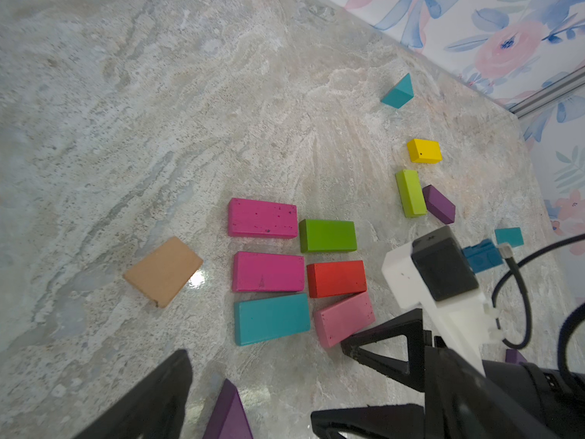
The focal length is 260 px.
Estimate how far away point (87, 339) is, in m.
0.159
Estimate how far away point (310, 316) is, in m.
0.240
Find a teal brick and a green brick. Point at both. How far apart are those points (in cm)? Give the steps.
Teal brick: at (268, 318), depth ≈ 20.6 cm
Green brick: at (325, 235), depth ≈ 25.4 cm
Gap across the image ≈ 7.5 cm
Depth gap = 25.4 − 20.6 = 4.8 cm
Distance = √(gap across the image² + depth gap²) = √(7.5² + 4.8²) = 8.9 cm
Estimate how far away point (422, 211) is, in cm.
34.5
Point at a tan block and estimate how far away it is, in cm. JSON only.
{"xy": [161, 273], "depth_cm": 16.4}
